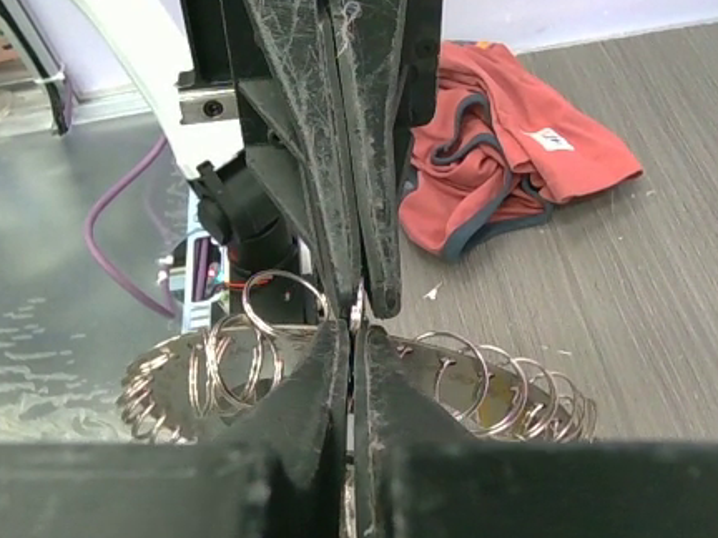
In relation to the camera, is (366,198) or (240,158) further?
(240,158)

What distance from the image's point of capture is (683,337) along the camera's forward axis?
55.2 cm

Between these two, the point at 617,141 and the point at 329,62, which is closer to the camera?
the point at 329,62

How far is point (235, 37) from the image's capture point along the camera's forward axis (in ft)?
0.560

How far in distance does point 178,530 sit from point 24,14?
84.0 cm

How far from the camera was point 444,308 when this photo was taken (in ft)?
1.961

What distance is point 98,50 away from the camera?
78.2 centimetres

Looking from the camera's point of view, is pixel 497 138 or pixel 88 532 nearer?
pixel 88 532

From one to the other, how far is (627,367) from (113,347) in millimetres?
459

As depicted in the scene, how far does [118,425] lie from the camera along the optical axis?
0.567m

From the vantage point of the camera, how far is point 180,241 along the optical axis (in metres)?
0.679

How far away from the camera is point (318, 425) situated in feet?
0.281

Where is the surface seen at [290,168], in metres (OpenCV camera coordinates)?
(-0.020, -0.029, 0.187)

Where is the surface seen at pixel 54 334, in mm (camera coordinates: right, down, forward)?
(-294, 63, 630)

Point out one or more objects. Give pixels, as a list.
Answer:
- keyring [504, 391]

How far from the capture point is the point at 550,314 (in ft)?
1.907

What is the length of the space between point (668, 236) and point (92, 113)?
0.680 m

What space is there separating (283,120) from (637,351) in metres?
0.473
